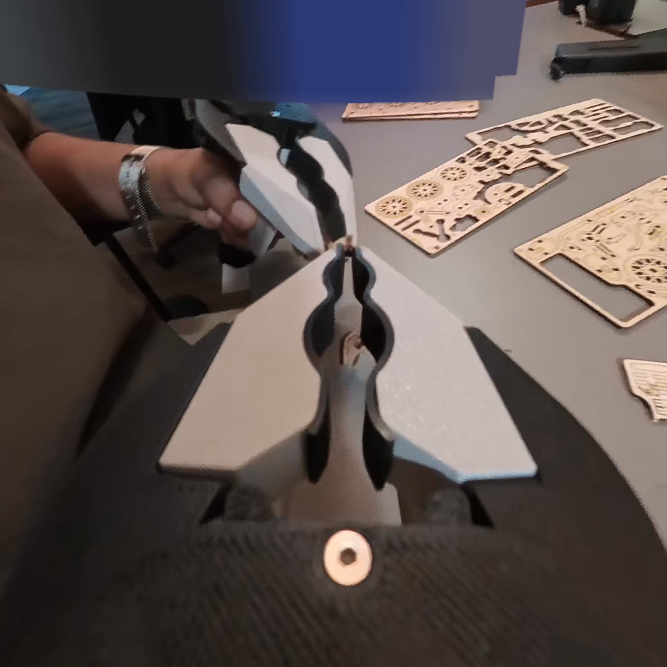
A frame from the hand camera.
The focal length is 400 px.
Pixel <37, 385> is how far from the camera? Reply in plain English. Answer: The z-distance from the camera to pixel <37, 385> is 17.8cm.
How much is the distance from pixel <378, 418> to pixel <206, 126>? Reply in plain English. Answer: The distance separating pixel <378, 418> and pixel <206, 126> is roughly 19.2cm.
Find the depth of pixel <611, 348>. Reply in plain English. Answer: Pixel <611, 348> sits 22.3cm from the camera.
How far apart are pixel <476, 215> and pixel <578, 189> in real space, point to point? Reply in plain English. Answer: Pixel <578, 189> lies at a distance from pixel <476, 215> of about 9.6cm.
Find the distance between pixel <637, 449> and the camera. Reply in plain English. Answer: In camera coordinates, pixel <637, 449> has a depth of 19.0cm.
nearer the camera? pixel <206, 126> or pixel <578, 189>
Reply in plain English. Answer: Of pixel <206, 126> and pixel <578, 189>, the camera is closer to pixel <206, 126>.
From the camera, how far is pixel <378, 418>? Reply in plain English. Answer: The camera sees pixel <378, 418> at a depth of 7.5cm.
